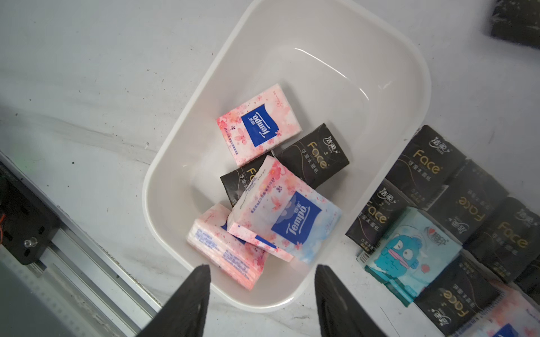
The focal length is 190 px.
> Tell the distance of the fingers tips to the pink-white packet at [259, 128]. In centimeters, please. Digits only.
13.1
